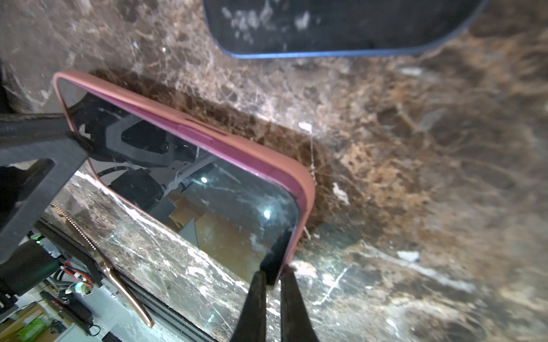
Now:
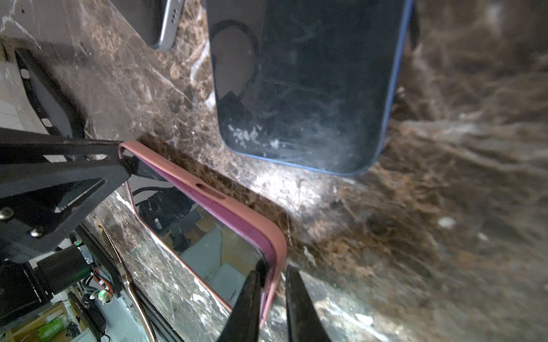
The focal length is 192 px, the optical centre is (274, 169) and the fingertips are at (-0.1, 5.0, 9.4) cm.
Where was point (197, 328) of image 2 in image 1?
[196, 301]
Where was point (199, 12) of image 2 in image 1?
out of view
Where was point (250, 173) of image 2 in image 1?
[256, 94]
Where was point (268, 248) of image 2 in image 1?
[299, 191]
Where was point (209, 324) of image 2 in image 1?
[211, 294]
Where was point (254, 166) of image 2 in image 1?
[262, 82]
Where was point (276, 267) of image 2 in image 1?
[306, 213]
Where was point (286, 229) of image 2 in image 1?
[309, 165]
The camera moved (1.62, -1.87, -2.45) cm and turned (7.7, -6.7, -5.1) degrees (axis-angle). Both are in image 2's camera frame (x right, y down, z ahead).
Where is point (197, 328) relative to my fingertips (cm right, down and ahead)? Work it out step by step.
In image 1: (196, 301)
Lens distortion: small
Without the rotation = (196, 301) rotated by (-7.7, 6.7, 5.1) degrees = (201, 328)
Parallax in x = 201 - 197 = 4 px, too small to triangulate
Estimated depth: about 20.9 cm
Right of the camera: about -8.4 cm
Down from the camera: about 16.3 cm
Offset = (right, down, depth) - fingertips = (-8.4, 16.3, 20.9) - (-0.1, 5.0, 9.4) = (-8.3, 11.3, 11.5) cm
Is that point where the fingertips would close? no
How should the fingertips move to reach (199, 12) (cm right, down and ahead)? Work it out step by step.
In image 1: out of view, so can't triangulate
Estimated depth: about 8.8 cm
Right of the camera: about -3.5 cm
Down from the camera: about -6.8 cm
Offset = (right, down, depth) - fingertips = (-3.5, -6.8, 8.8) - (-0.1, 5.0, 9.4) = (-3.4, -11.8, -0.6) cm
Is that point where the fingertips would close? no
